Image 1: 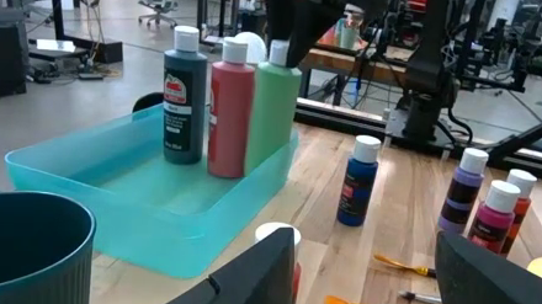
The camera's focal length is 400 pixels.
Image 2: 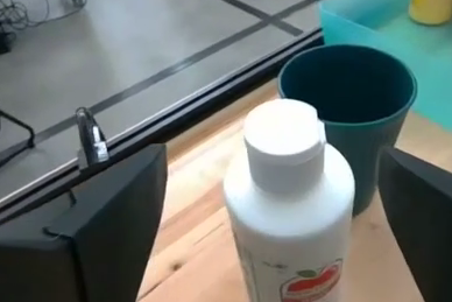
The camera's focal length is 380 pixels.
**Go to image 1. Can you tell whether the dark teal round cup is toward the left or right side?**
left

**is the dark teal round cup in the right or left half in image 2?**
right

